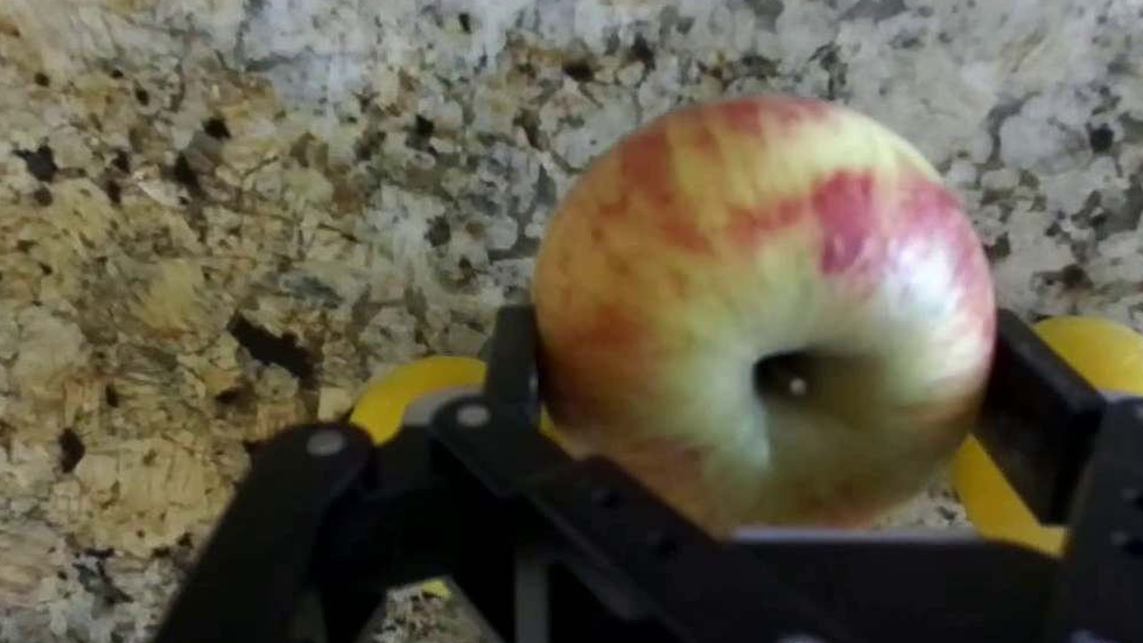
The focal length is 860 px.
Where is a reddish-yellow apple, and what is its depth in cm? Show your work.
Position in the image: (766, 286)
Edges: (539, 325), (994, 301)
Size in the image = √((994 − 539)² + (325 − 301)²) = 456 px
True size ≈ 7.5 cm
Depth = focal length × true size / size in the image = 860 × 7.5 / 456 = 14.1 cm
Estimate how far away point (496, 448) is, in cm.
11.0
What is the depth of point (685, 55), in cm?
22.3
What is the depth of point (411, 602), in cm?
29.9
